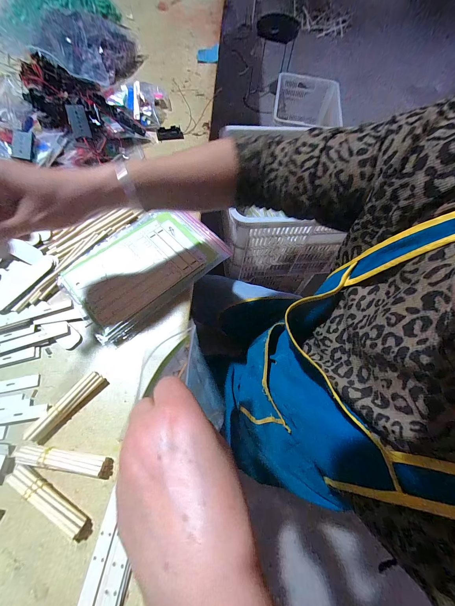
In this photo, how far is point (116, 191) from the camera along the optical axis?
0.255 metres

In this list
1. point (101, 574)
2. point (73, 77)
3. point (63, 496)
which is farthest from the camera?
point (73, 77)

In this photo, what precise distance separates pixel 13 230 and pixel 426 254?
0.368 meters

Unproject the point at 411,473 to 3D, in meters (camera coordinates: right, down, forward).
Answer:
(0.138, 0.129, 0.176)

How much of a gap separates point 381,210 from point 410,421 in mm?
188

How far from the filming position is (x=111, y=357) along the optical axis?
34.2cm

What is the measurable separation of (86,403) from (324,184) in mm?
404

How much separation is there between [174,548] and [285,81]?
2.359 metres

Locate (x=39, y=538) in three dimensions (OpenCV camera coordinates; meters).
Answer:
(-0.207, 0.259, 0.257)

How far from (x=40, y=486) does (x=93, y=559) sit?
9.6 cm

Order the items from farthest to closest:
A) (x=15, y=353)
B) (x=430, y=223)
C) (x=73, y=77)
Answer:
(x=73, y=77), (x=15, y=353), (x=430, y=223)

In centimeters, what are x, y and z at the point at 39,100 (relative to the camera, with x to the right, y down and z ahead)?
(-36.0, -38.9, 45.0)

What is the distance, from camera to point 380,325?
8.23 inches

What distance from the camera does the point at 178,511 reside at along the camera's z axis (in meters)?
0.123

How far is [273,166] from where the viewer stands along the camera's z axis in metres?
0.292

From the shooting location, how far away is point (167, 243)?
406mm

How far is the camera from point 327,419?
269mm

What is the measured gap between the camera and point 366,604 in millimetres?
743

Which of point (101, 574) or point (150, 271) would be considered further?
point (150, 271)

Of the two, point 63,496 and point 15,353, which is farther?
point 15,353

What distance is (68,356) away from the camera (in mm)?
340

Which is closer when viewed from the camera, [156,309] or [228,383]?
[156,309]

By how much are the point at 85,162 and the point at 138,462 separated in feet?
1.863
